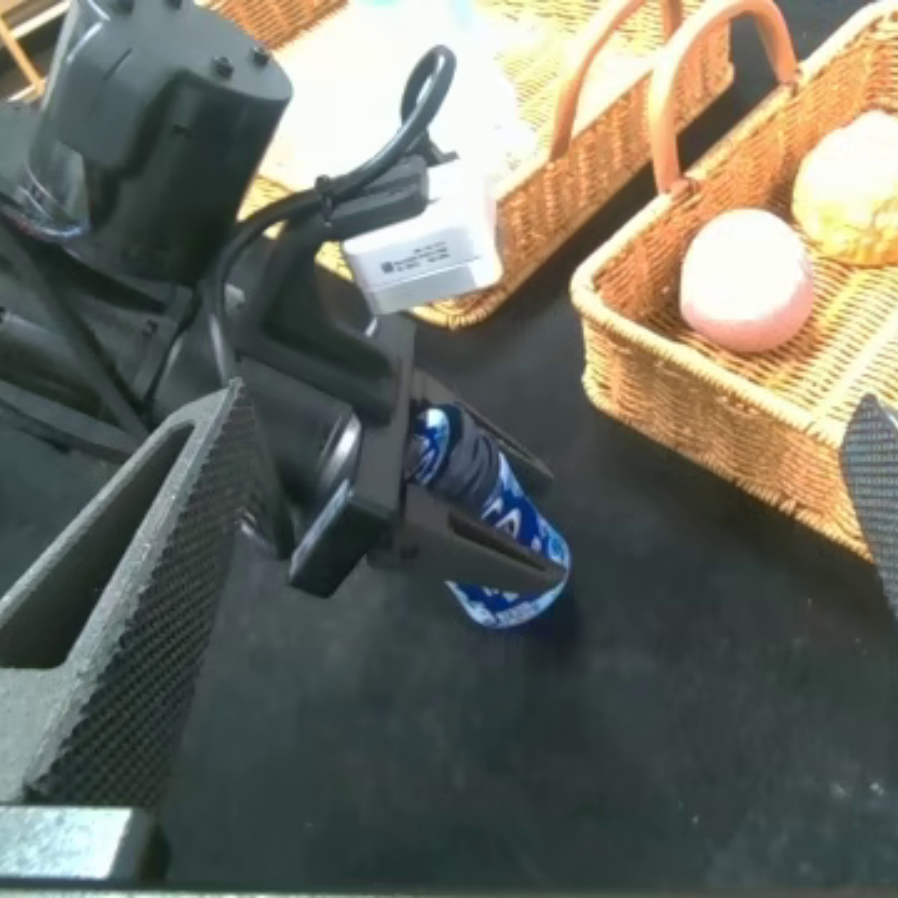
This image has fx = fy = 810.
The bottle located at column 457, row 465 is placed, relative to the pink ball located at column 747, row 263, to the left in this shot.
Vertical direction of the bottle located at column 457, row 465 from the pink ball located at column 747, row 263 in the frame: down
